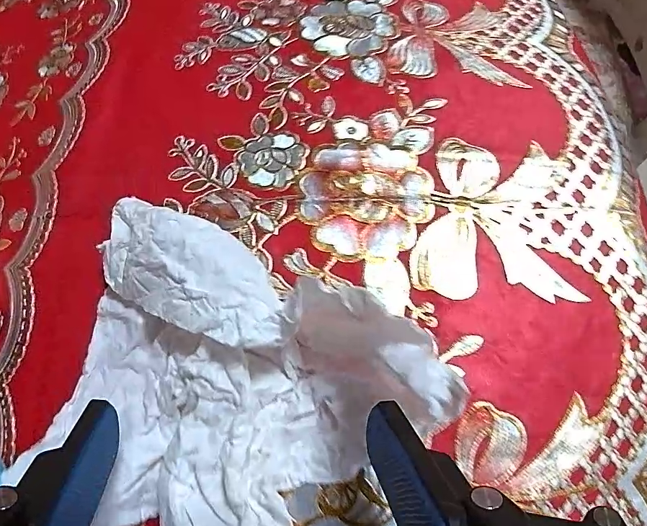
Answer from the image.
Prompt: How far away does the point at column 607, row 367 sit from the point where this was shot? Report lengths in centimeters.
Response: 14 cm

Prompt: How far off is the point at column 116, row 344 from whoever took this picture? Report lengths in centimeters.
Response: 14 cm

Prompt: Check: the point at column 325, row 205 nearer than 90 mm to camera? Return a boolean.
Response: false

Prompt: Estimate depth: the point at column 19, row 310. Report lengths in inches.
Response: 6 in

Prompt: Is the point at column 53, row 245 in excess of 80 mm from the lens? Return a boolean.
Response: true

